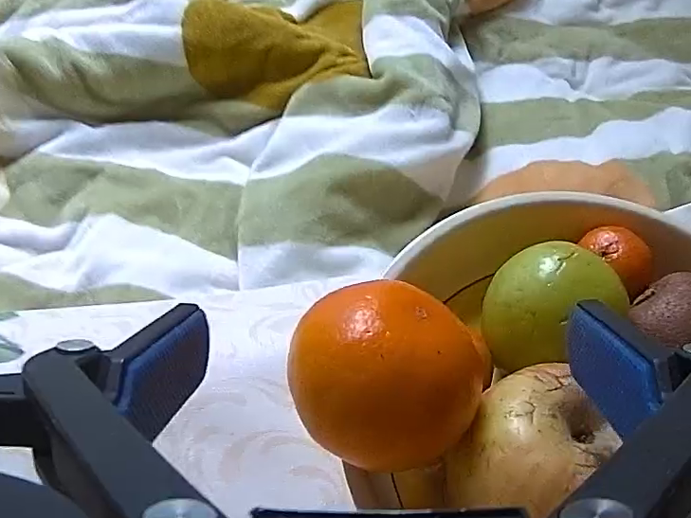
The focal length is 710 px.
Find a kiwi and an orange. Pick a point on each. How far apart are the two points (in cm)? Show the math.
Kiwi: at (685, 306), depth ≈ 23.9 cm
Orange: at (386, 370), depth ≈ 17.5 cm
Gap in the image plane ≈ 11.0 cm
Depth gap = 23.9 − 17.5 = 6.4 cm
Distance = √(gap in the image plane² + depth gap²) = √(11.0² + 6.4²) = 12.7 cm
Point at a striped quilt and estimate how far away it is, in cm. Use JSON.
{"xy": [106, 50], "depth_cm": 56.6}
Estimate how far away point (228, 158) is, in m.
0.556
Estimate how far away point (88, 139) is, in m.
0.544
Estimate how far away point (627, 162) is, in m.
0.566
